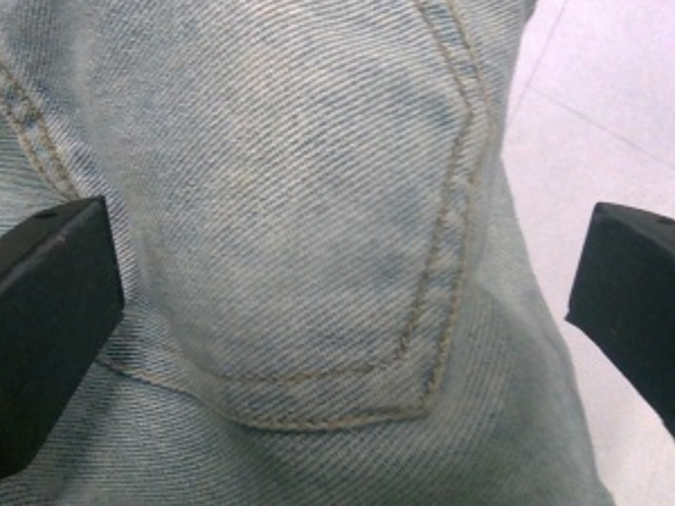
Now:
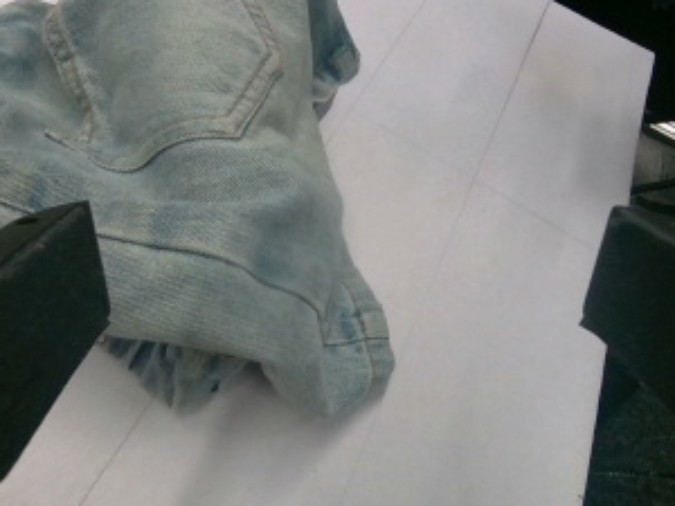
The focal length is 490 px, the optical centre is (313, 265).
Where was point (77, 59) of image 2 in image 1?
[50, 123]
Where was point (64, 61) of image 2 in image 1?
[27, 127]
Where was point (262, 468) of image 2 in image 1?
out of view
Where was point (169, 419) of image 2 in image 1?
out of view
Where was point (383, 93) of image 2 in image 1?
[578, 46]
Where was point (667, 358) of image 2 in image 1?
on the gripper
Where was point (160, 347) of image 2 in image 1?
out of view
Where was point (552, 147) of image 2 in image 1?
out of view
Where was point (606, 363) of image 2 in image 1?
out of view
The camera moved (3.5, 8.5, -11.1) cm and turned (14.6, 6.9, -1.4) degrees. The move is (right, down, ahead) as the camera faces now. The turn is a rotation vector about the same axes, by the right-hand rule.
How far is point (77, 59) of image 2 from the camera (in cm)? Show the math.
Same point in image 1: (50, 123)
Lens distortion: small
With the camera's turn undone = (50, 123) rotated by (-14.6, -6.9, 1.4) degrees = (-16, 239)
Shift in y = 239 - 59 = 180 px
Pixels from centre = 239 - 265 = -26 px
Depth = (focal length * move down - pixels from centre * move ahead) / shift = (490 * 8.5 - (-26) * (-11.1)) / 180 = (4165 - 288.6) / 180 = 3876.4 / 180 = 21.5 cm
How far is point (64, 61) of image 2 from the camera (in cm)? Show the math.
Same point in image 1: (27, 127)
Lens distortion: small
With the camera's turn undone = (27, 127) rotated by (-14.6, -6.9, 1.4) degrees = (-42, 242)
Shift in y = 242 - 61 = 181 px
Pixels from centre = 242 - 265 = -23 px
Depth = (focal length * move down - pixels from centre * move ahead) / shift = (490 * 8.5 - (-23) * (-11.1)) / 181 = (4165 - 255.3) / 181 = 3909.7 / 181 = 21.6 cm
